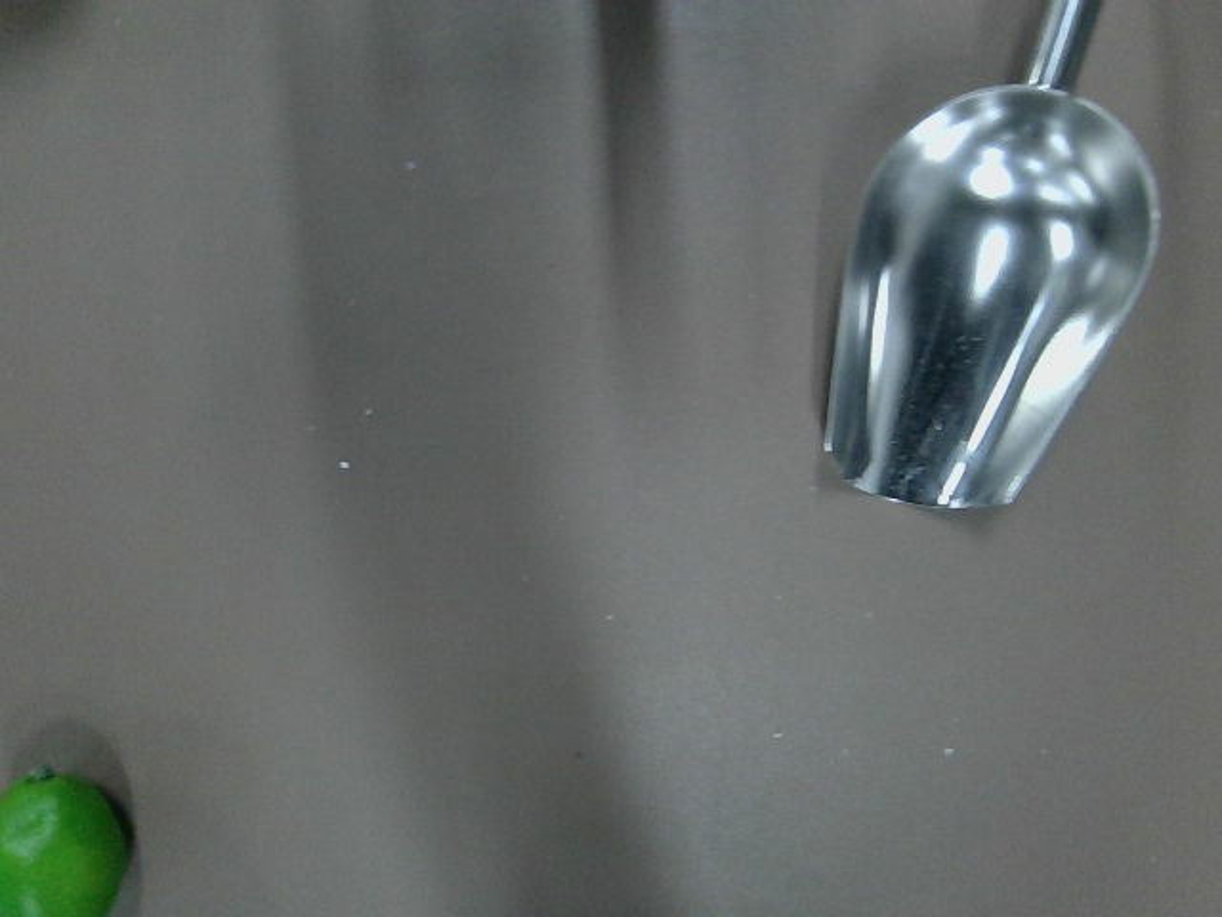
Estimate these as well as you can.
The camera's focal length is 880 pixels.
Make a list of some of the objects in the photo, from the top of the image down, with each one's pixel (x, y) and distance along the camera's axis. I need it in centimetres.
1. metal scoop: [1007, 237]; 30.2 cm
2. green lime: [63, 849]; 33.0 cm

